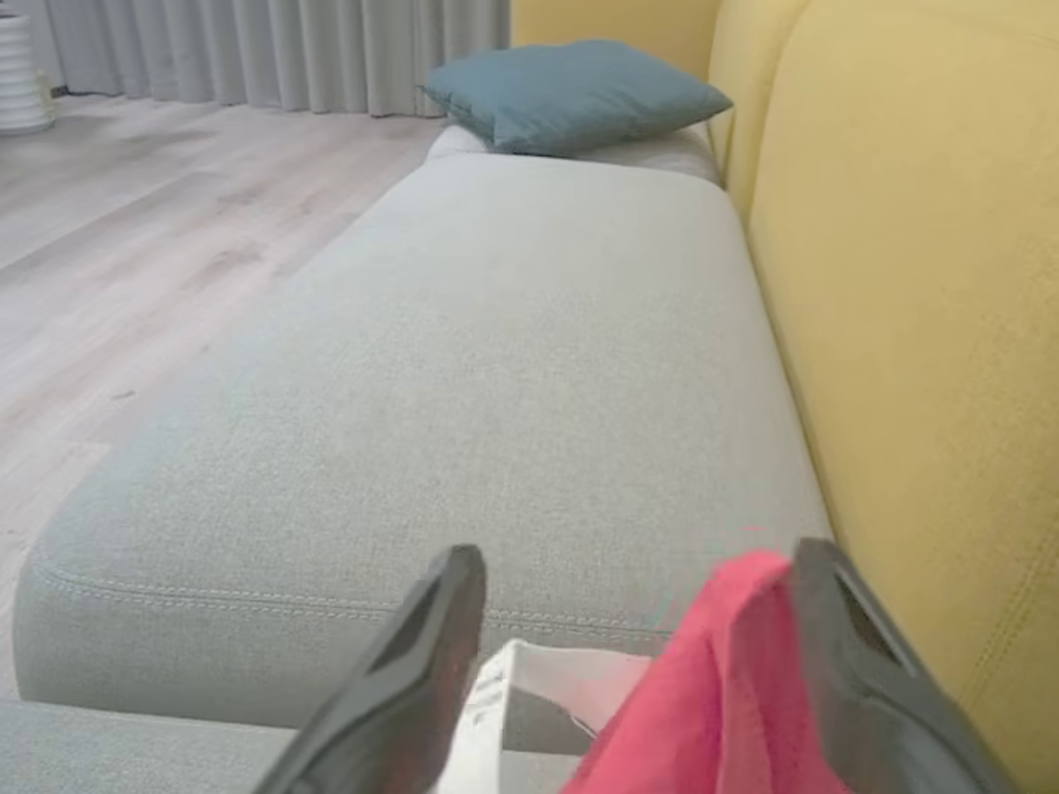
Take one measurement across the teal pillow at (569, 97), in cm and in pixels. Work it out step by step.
True size ≈ 49.3 cm
Opposite edges: (447, 110), (707, 84)
Apparent size = √((707 - 447)² + (110 - 84)²) = 261 px
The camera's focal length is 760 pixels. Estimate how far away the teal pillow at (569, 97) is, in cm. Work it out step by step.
Depth = focal length · true size / apparent size = 760 · 49.3 / 261 = 143.6 cm
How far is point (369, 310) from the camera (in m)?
0.72
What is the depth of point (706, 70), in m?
2.29
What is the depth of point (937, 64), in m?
0.57
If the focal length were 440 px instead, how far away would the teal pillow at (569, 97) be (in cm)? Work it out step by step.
Depth = focal length · true size / apparent size = 440 · 49.3 / 261 = 83.1 cm
